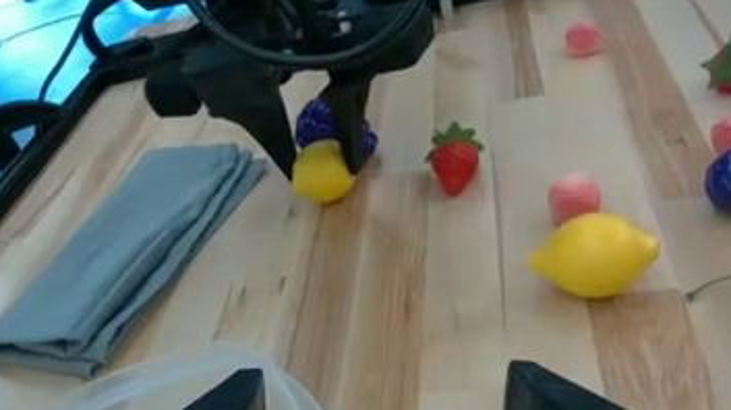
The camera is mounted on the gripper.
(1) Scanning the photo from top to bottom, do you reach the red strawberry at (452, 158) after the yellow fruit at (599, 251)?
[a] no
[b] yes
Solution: a
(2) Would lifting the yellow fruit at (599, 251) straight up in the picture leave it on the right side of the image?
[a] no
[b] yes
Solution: b
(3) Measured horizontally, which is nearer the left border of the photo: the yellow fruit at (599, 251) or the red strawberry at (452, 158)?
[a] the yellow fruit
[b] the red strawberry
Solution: b
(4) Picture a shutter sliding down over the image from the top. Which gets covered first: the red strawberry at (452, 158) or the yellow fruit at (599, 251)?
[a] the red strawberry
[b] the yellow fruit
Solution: a
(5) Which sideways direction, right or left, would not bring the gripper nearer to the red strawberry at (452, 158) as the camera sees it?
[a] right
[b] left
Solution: b
